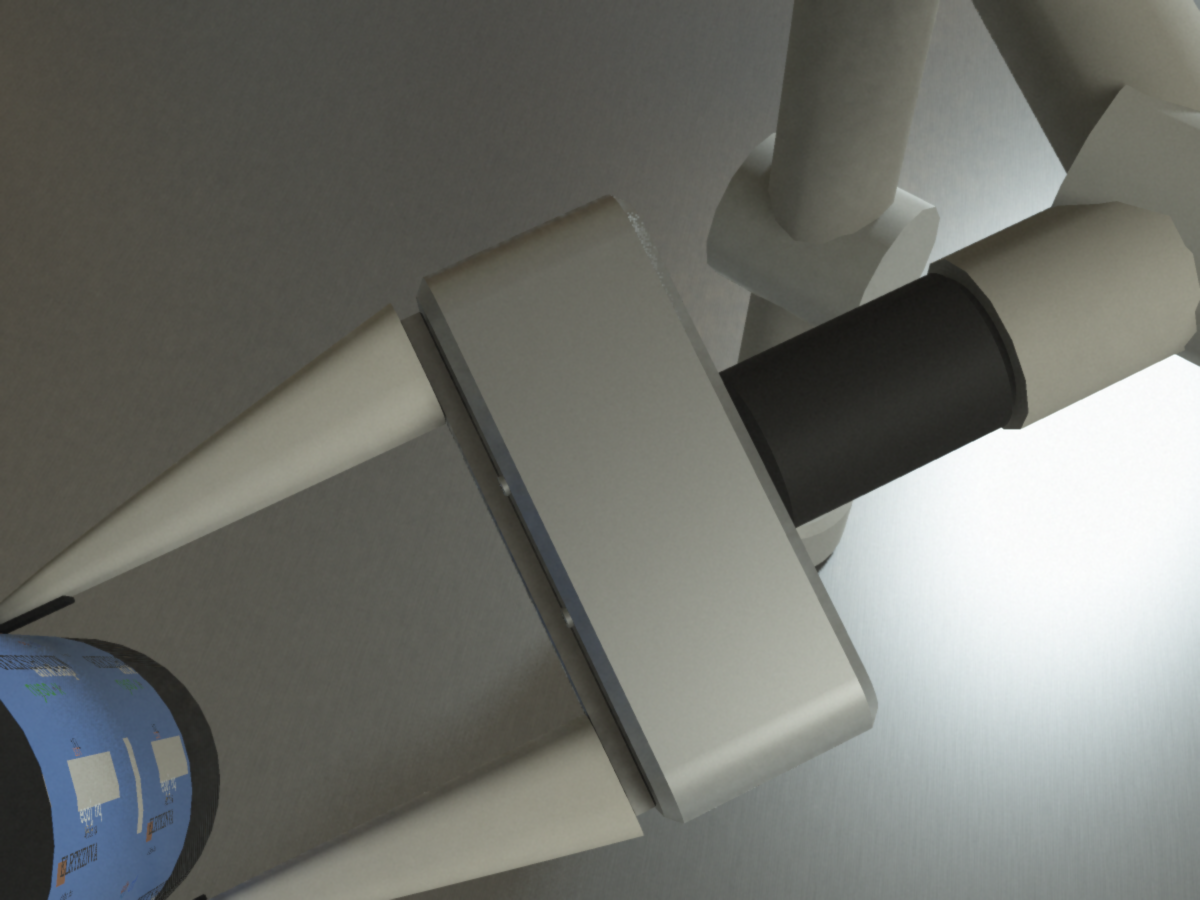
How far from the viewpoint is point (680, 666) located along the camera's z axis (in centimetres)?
34.8

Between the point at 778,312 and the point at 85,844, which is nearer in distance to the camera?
the point at 85,844

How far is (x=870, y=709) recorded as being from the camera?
1.155 feet

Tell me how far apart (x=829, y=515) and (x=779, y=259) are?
0.152 m

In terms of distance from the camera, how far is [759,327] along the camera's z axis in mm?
620

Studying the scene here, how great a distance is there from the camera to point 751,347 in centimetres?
63.1

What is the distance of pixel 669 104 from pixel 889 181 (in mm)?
406

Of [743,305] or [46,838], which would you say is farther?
[743,305]

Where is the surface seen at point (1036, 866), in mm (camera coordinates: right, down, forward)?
(177, 169, 619)

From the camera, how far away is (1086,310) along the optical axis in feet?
1.200

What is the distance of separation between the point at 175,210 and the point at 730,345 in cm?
31.5

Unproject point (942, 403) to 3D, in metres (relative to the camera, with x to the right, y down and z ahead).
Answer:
(0.082, -0.011, 0.365)

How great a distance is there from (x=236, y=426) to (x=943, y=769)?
1.284 ft

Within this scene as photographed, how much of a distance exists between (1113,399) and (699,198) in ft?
0.839

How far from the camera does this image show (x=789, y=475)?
36.0 cm

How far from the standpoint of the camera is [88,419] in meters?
0.740

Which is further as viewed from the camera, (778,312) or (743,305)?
(743,305)

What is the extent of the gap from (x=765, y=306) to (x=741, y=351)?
1.51 inches

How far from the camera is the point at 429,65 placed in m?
0.947

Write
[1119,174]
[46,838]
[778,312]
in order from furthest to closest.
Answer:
[778,312] → [1119,174] → [46,838]

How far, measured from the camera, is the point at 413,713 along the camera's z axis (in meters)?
0.646

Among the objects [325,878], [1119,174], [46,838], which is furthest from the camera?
[1119,174]

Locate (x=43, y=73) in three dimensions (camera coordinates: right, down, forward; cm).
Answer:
(-33.4, -22.6, 91.6)
